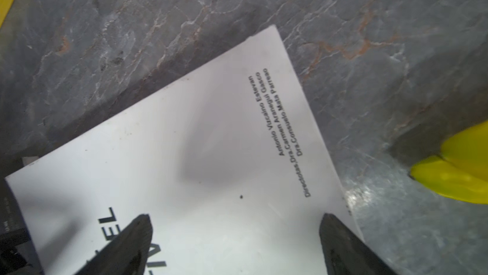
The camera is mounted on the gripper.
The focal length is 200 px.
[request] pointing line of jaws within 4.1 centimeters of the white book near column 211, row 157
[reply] Yes
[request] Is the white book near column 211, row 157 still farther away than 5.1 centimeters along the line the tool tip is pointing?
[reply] No
